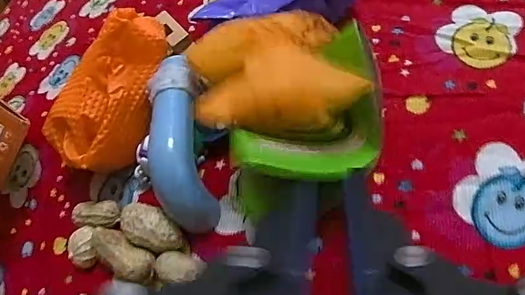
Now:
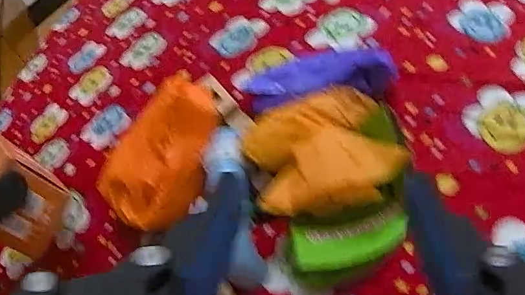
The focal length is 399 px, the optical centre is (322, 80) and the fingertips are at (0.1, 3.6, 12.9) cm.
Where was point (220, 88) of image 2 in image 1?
[173, 22]
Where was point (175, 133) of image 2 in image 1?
[120, 62]
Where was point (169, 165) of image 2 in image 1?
[112, 96]
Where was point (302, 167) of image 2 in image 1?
[249, 79]
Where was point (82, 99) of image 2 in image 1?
[41, 54]
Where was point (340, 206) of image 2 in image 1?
[294, 125]
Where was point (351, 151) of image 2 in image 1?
[305, 61]
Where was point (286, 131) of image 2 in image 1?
[235, 47]
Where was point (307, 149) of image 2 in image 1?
[257, 63]
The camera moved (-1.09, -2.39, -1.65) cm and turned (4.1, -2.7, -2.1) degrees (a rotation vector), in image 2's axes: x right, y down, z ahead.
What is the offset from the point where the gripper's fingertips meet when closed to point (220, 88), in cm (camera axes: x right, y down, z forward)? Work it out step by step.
Match in image 1: (173, 22)
Lens distortion: too large to triangulate
Estimated depth ≈ 22.6 cm
Right of the camera = (x - centre x) × depth / focal length = (220 - 322) × 22.6 / 399 = -5.8 cm
Down from the camera = (y - centre y) × depth / focal length = (88 - 80) × 22.6 / 399 = 0.5 cm
From the fingertips = (right, down, depth) - fingertips = (-5.8, 0.5, 22.6) - (0.1, 3.6, 12.9) = (-5.9, -3.1, 9.7) cm
Between the fingers? no
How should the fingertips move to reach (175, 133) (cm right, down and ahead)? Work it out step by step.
Match in image 1: (120, 62)
Lens distortion: too large to triangulate
Estimated depth ≈ 17.5 cm
Right of the camera ≈ -6.8 cm
Down from the camera ≈ 2.5 cm
From the fingertips = (right, down, depth) - fingertips = (-6.8, 2.5, 17.5) - (0.1, 3.6, 12.9) = (-6.9, -1.1, 4.6) cm
Between the fingers? no
